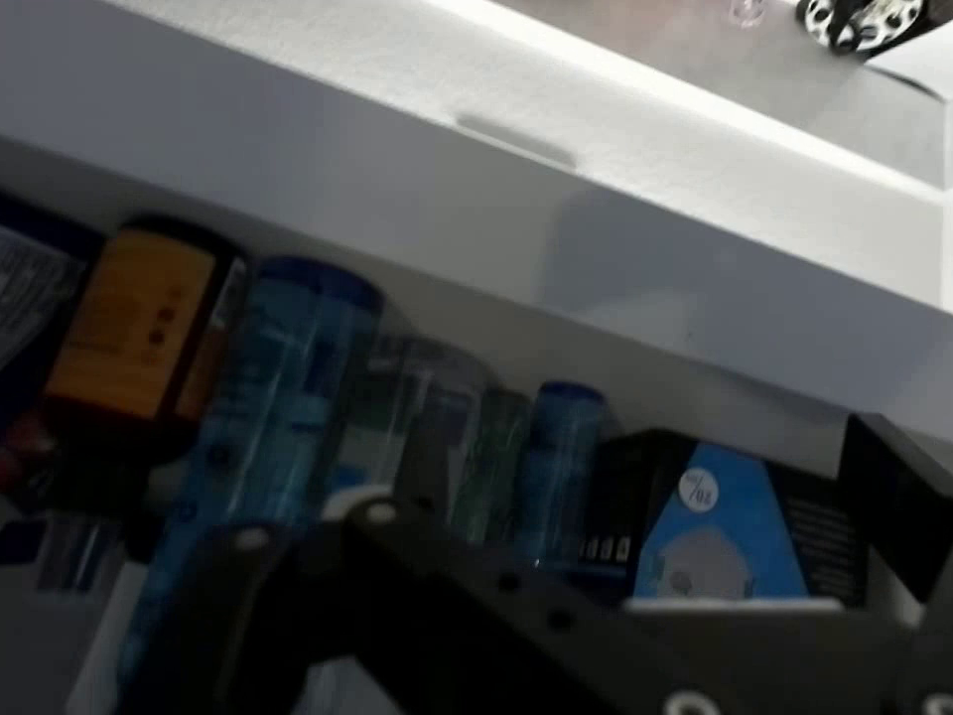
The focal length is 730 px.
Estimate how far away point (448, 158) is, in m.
0.258
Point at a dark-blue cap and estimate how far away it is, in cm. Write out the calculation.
Pixel: (306, 271)
Endpoints: (264, 261), (383, 298)
Span in pixels = sqrt((383 - 264)**2 + (298 - 261)**2) = 125 px
True span ~ 4.3 cm
Depth = focal length * true span / span in pixels = 730 * 4.3 / 125 = 25.1 cm
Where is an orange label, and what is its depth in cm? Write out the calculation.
Pixel: (152, 274)
Endpoints: (99, 405), (166, 236)
Span in pixels = sqrt((166 - 99)**2 + (405 - 236)**2) = 182 px
True span ~ 5.8 cm
Depth = focal length * true span / span in pixels = 730 * 5.8 / 182 = 23.3 cm
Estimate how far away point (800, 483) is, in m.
0.377
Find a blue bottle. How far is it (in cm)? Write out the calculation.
Pixel: (571, 410)
Endpoints: (522, 467), (588, 481)
Span in pixels = sqrt((588 - 522)**2 + (481 - 467)**2) = 67 px
True span ~ 3.0 cm
Depth = focal length * true span / span in pixels = 730 * 3.0 / 67 = 32.7 cm
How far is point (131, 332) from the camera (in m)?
0.225
